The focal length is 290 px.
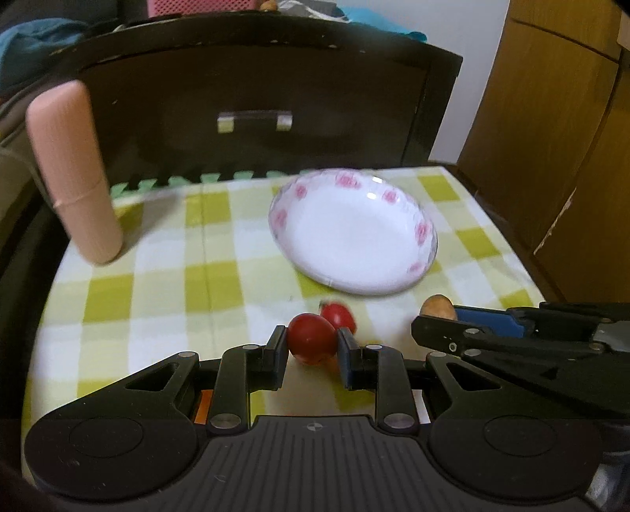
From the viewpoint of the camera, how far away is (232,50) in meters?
0.257

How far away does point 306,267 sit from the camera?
0.266 meters

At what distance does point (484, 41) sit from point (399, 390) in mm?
1012

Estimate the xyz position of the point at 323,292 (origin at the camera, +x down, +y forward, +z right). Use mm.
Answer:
(26, 285, 9)

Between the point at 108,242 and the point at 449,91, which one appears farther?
the point at 449,91

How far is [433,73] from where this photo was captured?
12.43 inches

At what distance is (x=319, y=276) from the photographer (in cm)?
25.6

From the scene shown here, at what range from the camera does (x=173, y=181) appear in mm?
359

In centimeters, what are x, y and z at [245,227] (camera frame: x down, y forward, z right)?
(-4.3, 32.5, -7.7)

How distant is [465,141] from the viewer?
0.867 metres

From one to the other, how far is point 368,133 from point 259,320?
0.970ft

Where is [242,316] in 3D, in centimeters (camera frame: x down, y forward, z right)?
(4.6, 25.6, -6.4)

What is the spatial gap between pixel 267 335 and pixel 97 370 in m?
0.160

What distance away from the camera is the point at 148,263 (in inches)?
10.80

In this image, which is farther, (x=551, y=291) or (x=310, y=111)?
(x=551, y=291)

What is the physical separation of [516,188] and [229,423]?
0.909 metres

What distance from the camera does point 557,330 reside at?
117mm

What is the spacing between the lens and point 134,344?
21.7cm

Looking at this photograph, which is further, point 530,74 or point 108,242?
point 530,74

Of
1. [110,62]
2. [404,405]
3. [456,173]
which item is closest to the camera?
[404,405]

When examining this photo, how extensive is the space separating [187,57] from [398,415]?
36.8 cm

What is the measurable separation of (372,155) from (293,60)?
0.185 metres

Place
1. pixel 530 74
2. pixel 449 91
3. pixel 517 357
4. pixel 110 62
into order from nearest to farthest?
pixel 517 357 < pixel 110 62 < pixel 449 91 < pixel 530 74
